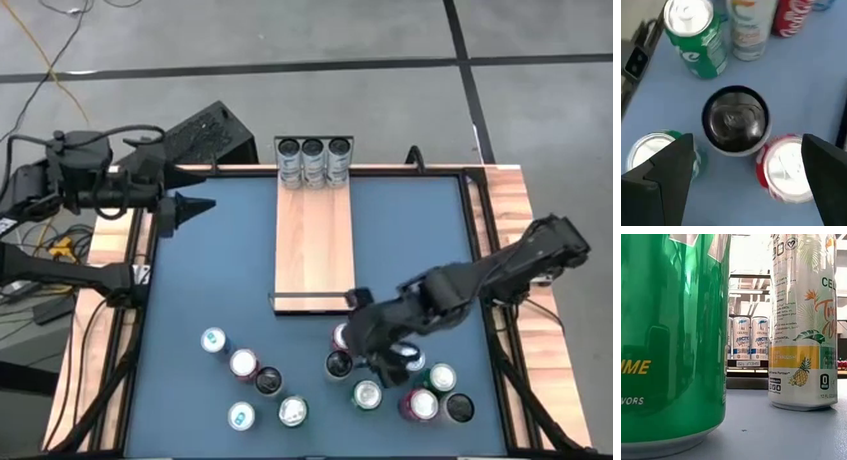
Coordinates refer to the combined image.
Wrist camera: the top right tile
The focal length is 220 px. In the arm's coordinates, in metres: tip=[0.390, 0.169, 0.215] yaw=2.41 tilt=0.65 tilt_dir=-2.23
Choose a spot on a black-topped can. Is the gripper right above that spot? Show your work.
Black-topped can: at (736, 119)
Where the gripper would land: (748, 153)
Offset right in the picture ~ -0.009 m
Offset up in the picture ~ 0.025 m
Picture right, in the arm's axes = (cos(yaw), sin(yaw)) = (cos(2.41), sin(2.41)) = (-0.744, 0.668)
Picture up, in the arm's axes = (-sin(yaw), cos(yaw)) = (-0.668, -0.744)
Move = offset right * picture right + offset up * picture up = -0.009 * (-0.744, 0.668) + 0.025 * (-0.668, -0.744) = (-0.010, -0.025) m
Goal = tip + move = (0.390, 0.169) + (-0.010, -0.025) = (0.380, 0.144) m
Distance to move = sqrt((-0.010)**2 + (-0.025)**2) = 0.027 m
Lined up (within 0.02 m)? 0.027 >= 0.02, so no
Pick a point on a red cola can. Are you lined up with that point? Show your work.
Red cola can: at (797, 10)
Where the gripper would land: (748, 153)
Offset right in the picture ~ 0.071 m
Offset up in the picture ~ 0.189 m
Picture right, in the arm's axes = (cos(yaw), sin(yaw)) = (cos(2.41), sin(2.41)) = (-0.744, 0.668)
Picture up, in the arm's axes = (-sin(yaw), cos(yaw)) = (-0.668, -0.744)
Move = offset right * picture right + offset up * picture up = 0.071 * (-0.744, 0.668) + 0.189 * (-0.668, -0.744) = (-0.179, -0.093) m
Goal = tip + move = (0.390, 0.169) + (-0.179, -0.093) = (0.211, 0.076) m
Distance to move = sqrt((-0.179)**2 + (-0.093)**2) = 0.202 m
Lined up (within 0.02 m)? 0.202 >= 0.02, so no
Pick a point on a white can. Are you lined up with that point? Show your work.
White can: at (747, 22)
Where the gripper would land: (748, 153)
Offset right in the picture ~ 0.004 m
Offset up in the picture ~ 0.147 m
Picture right, in the arm's axes = (cos(yaw), sin(yaw)) = (cos(2.41), sin(2.41)) = (-0.744, 0.668)
Picture up, in the arm's axes = (-sin(yaw), cos(yaw)) = (-0.668, -0.744)
Move = offset right * picture right + offset up * picture up = 0.004 * (-0.744, 0.668) + 0.147 * (-0.668, -0.744) = (-0.101, -0.107) m
Goal = tip + move = (0.390, 0.169) + (-0.101, -0.107) = (0.289, 0.062) m
Distance to move = sqrt((-0.101)**2 + (-0.107)**2) = 0.147 m
Lined up (within 0.02 m)? 0.147 >= 0.02, so no
